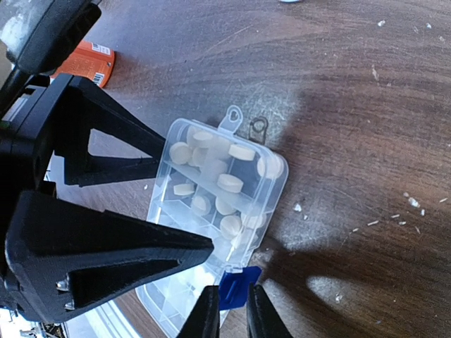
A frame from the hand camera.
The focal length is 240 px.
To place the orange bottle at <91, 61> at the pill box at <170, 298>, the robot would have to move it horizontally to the right in the image.
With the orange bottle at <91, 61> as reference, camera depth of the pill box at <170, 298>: closer.
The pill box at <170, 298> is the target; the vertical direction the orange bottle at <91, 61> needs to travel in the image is down.
